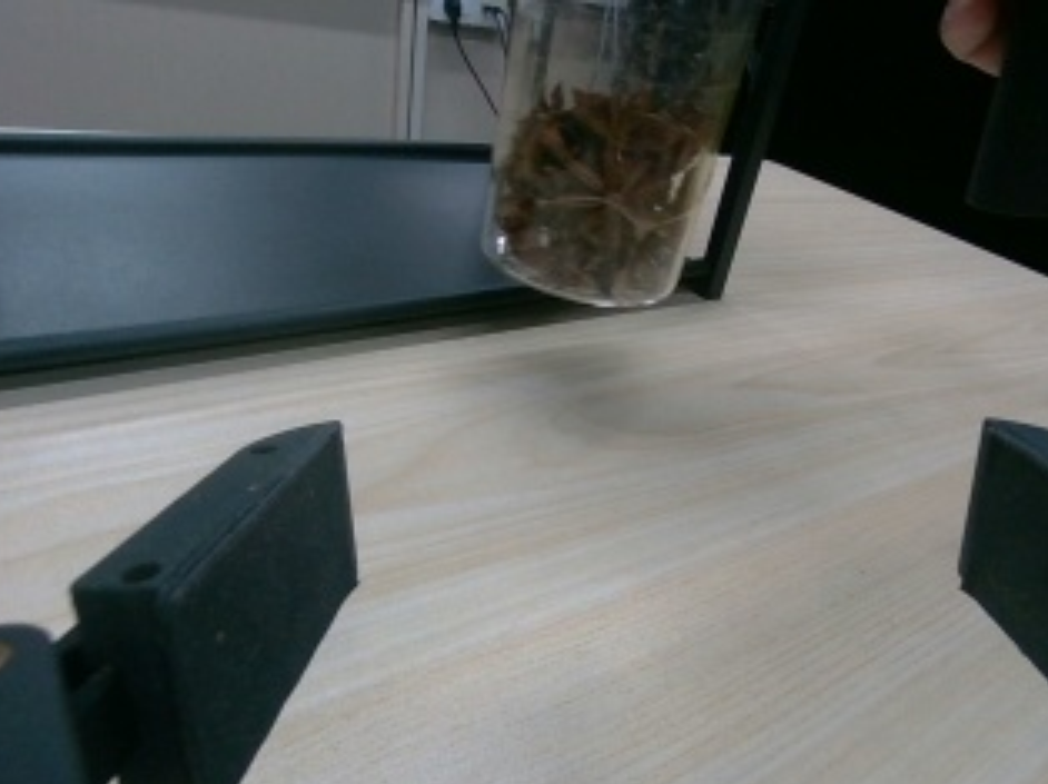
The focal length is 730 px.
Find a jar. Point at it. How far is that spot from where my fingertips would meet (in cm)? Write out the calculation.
Where the fingertips would meet: at (661, 448), depth ≈ 11.4 cm
Jar: at (622, 65), depth ≈ 19.3 cm
Ahead = object depth - fingertip depth = 19.3 - 11.4 = 7.9 cm
Right of the fingertips ≈ -0.3 cm
Down from the fingertips ≈ -9.7 cm
Total distance = √(ahead² + right² + down²) = √(7.9² + (-0.3)² + (-9.7)²) = 12.5 cm
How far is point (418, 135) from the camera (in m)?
1.625
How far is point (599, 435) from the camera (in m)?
0.234
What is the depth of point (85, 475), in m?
0.176
